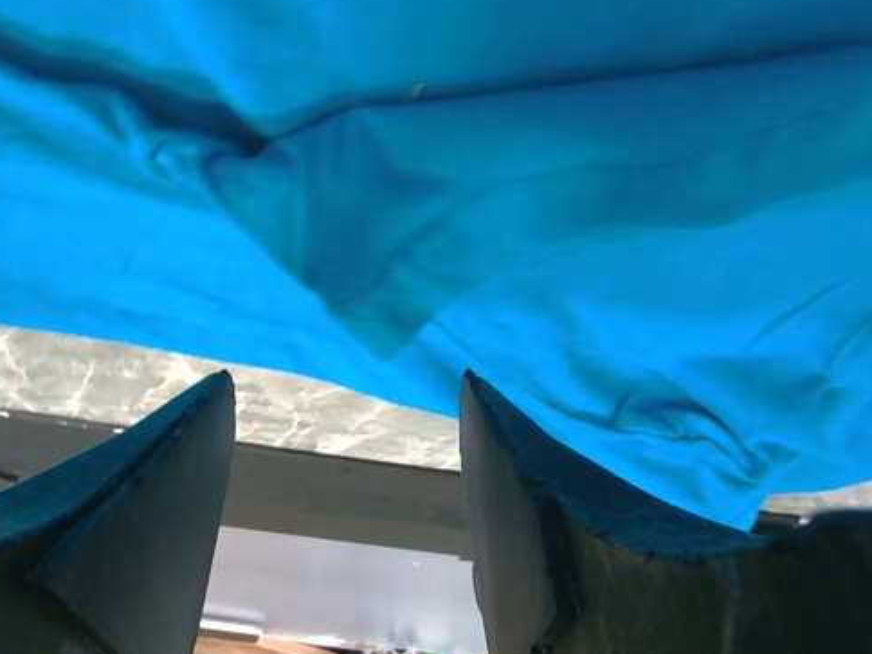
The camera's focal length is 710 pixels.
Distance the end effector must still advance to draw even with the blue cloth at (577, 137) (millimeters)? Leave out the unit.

40

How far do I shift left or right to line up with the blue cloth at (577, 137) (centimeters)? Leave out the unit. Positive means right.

4.8

